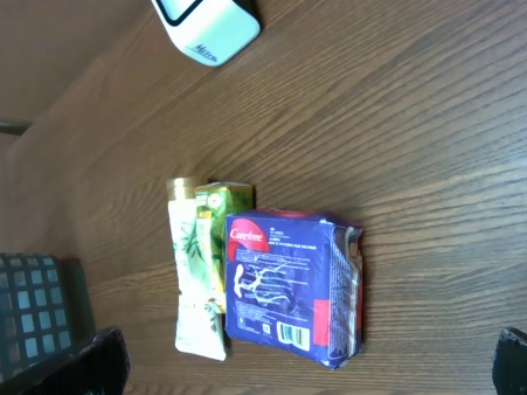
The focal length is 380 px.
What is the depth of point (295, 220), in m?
0.318
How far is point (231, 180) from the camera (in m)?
0.443
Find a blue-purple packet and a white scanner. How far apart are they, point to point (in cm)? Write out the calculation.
Blue-purple packet: pixel (292, 249), depth ≈ 31.3 cm
White scanner: pixel (212, 27), depth ≈ 39.0 cm
Difference in the image plane ≈ 23.8 cm
Depth difference = 39.0 - 31.3 = 7.7 cm
Distance = sqrt(difference in the image plane^2 + depth difference^2) = sqrt(23.8^2 + 7.7^2) = 25.0 cm
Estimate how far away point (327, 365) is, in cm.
30.0
